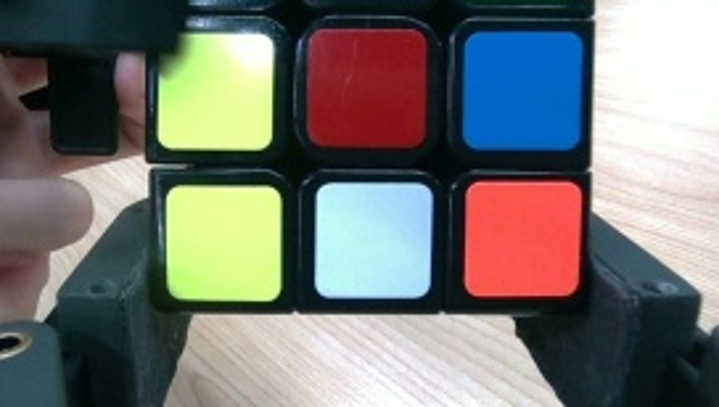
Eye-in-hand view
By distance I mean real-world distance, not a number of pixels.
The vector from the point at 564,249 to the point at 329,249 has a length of 31 mm.
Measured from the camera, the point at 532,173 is 77 mm away.
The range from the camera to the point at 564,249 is 79 mm.
